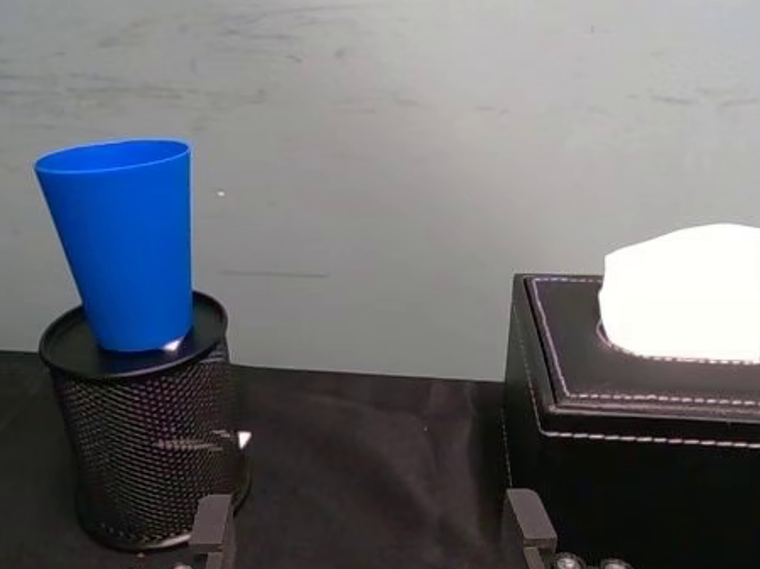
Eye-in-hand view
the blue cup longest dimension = 95 millimeters
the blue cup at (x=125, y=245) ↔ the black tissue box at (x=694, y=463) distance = 228 millimeters
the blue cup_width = 51 millimeters
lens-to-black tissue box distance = 239 millimeters
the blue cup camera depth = 261 millimeters
